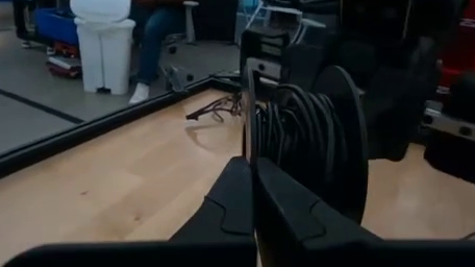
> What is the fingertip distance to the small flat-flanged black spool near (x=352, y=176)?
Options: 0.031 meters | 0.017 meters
0.031 meters
